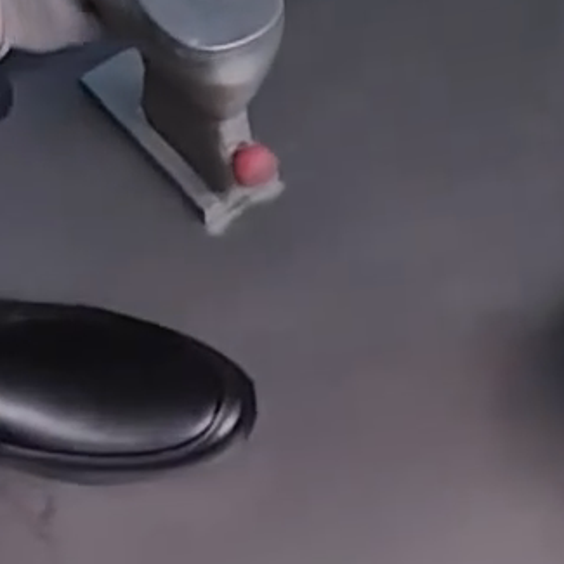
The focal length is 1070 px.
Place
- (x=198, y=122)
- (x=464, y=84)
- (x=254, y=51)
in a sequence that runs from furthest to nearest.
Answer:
(x=464, y=84)
(x=198, y=122)
(x=254, y=51)

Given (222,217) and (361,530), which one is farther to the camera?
(222,217)

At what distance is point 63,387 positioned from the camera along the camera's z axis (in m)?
0.549

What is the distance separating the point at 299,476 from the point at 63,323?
15.4 centimetres

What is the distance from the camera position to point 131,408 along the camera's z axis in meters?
0.553

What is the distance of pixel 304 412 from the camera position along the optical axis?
2.033ft

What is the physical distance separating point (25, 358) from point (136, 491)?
3.81 inches

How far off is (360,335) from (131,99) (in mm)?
217

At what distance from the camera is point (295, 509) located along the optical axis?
1.930 ft

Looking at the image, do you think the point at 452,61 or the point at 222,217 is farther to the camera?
the point at 452,61

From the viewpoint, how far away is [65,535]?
568 mm

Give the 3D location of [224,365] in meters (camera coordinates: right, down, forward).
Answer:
(-0.031, 0.044, 0.570)

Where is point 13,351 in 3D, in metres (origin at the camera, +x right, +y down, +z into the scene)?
(-0.140, 0.036, 0.553)

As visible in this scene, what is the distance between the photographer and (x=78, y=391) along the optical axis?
550 millimetres

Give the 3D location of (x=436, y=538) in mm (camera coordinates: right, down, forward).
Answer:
(81, 135, 578)

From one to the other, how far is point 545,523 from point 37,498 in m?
0.271

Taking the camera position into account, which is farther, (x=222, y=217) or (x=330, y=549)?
(x=222, y=217)

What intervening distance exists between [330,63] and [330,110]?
3.6cm

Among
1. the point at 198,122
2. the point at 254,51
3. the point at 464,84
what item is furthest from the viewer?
the point at 464,84

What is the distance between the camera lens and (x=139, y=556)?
1.850ft

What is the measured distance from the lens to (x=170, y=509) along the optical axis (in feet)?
1.906

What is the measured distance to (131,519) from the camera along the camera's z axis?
0.575 meters

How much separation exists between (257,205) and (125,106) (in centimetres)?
11.1
